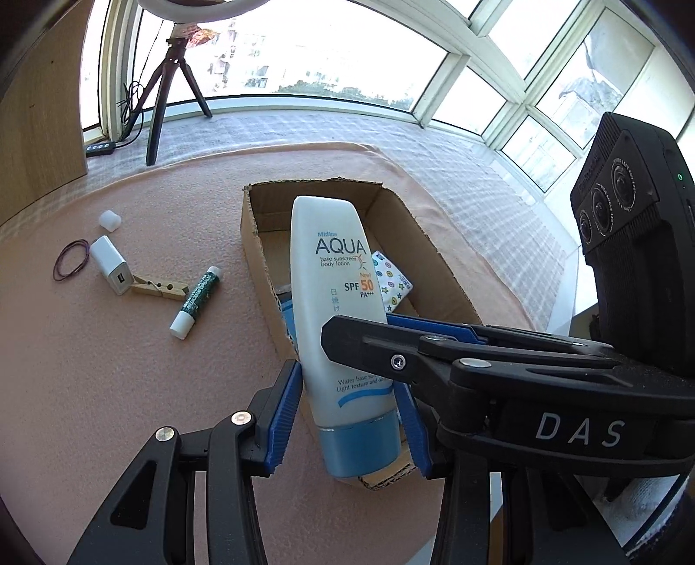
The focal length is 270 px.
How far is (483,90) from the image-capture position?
0.824m

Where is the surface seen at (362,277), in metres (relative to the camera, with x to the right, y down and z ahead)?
(0.006, -0.009, 0.127)

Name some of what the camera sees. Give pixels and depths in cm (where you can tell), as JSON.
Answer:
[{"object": "pink cloth", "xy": [109, 370]}, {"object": "tissue pack", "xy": [393, 282], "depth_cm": 25.8}, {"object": "sunscreen tube", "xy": [335, 304], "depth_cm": 11.9}, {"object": "cardboard box", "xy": [410, 245], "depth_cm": 28.7}, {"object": "lip balm", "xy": [196, 301], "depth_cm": 19.5}]

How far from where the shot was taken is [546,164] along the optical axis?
3.409 ft

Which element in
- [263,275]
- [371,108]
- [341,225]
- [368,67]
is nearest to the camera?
[341,225]

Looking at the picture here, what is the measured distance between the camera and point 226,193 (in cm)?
28.7

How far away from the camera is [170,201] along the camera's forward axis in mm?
251

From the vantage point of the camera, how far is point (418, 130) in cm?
73.9

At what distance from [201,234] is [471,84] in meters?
1.170

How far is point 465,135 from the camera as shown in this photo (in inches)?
39.92

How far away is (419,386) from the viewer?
70 mm

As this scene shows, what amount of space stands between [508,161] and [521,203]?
629 mm

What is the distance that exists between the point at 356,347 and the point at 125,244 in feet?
0.879

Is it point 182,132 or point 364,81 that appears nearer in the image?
point 182,132

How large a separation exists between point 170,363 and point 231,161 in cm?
29.0

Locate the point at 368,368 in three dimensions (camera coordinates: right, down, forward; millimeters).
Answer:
(7, 25, 90)

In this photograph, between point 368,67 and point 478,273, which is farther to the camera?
point 368,67

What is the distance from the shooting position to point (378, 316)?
12.4cm
